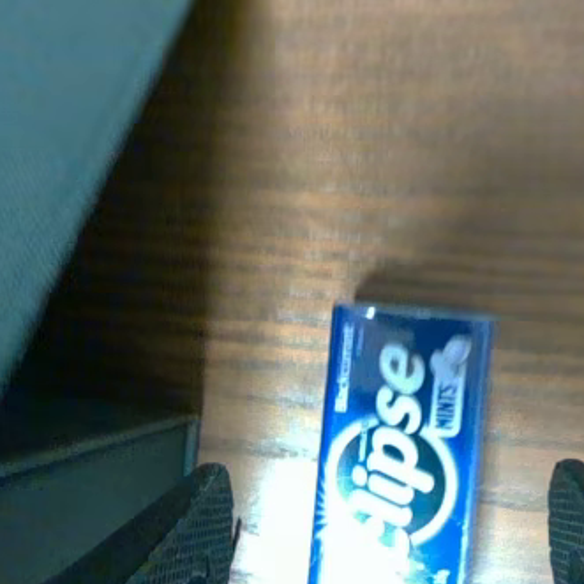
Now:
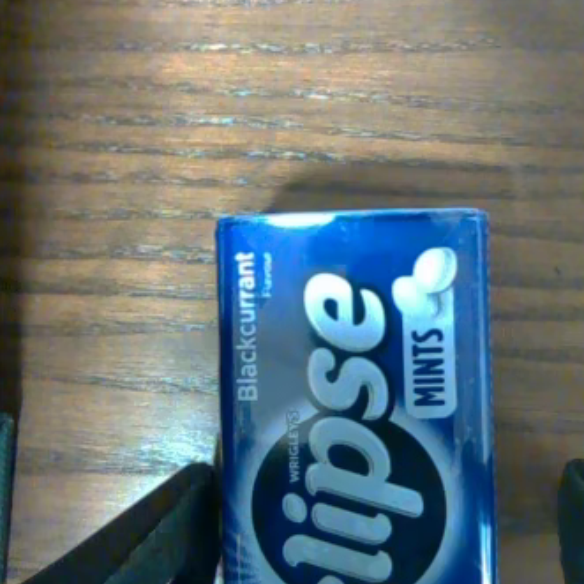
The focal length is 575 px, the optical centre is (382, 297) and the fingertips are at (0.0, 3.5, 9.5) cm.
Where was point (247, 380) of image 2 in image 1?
[341, 400]
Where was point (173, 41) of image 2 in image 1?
[303, 184]
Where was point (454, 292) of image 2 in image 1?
[466, 365]
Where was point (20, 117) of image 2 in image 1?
[206, 227]
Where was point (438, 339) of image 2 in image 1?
[453, 392]
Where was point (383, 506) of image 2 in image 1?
[410, 482]
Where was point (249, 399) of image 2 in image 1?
[341, 411]
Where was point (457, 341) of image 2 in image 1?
[465, 394]
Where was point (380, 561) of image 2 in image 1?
[405, 513]
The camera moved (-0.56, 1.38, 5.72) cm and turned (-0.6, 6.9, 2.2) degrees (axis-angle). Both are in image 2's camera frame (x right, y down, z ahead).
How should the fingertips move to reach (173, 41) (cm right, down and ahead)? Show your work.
In image 1: (303, 184)
Lens distortion: small
Corrected for the turn = (303, 184) rotated by (0.6, -6.9, -2.2) degrees = (226, 179)
Shift in y = 179 - 41 = 138 px
Pixels from centre = 179 - 297 = -118 px
Depth = (focal length * move down - pixels from centre * move ahead) / shift = (575 * 1.38 - (-118) * 5.72) / 138 = (793.5 - (-674.96)) / 138 = 1468.46 / 138 = 10.6 cm
Right of the camera = (x - centre x) * depth / focal length = (173 - 382) * 10.6 / 575 = -3.9 cm
Down from the camera = (y - centre y) * depth / focal length = (41 - 297) * 10.6 / 575 = -4.7 cm
Offset = (right, down, depth) - fingertips = (-3.9, -4.7, 10.6) - (0.0, 3.5, 9.5) = (-3.9, -8.2, 1.1) cm
Would closing now pinch that exact spot? no
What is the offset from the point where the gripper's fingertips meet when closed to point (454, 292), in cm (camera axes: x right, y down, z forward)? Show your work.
In image 1: (466, 365)
Lens distortion: small
Corrected for the turn = (466, 365) rotated by (0.6, -6.9, -2.2) degrees = (399, 356)
Shift in y = 356 - 292 = 64 px
Pixels from centre = 356 - 297 = 59 px
Depth = (focal length * move down - pixels from centre * move ahead) / shift = (575 * 1.38 - 59 * 5.72) / 64 = (793.5 - 337.48) / 64 = 456.02 / 64 = 7.1 cm
Right of the camera = (x - centre x) * depth / focal length = (454 - 382) * 7.1 / 575 = 0.9 cm
Down from the camera = (y - centre y) * depth / focal length = (292 - 297) * 7.1 / 575 = -0.1 cm
Offset = (right, down, depth) - fingertips = (0.9, -0.1, 7.1) - (0.0, 3.5, 9.5) = (0.9, -3.6, -2.4) cm
Would closing now pinch that exact spot? no
